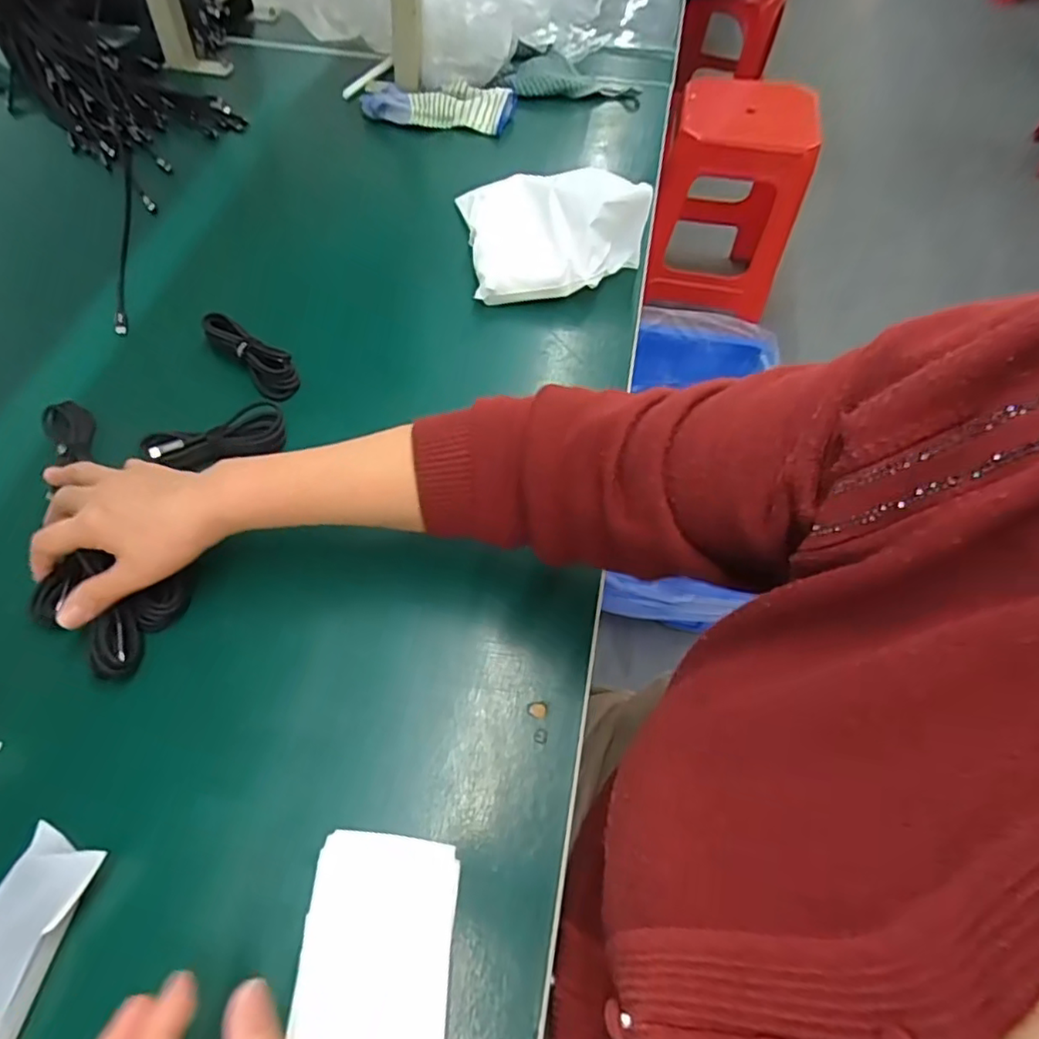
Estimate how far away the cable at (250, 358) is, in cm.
53.7
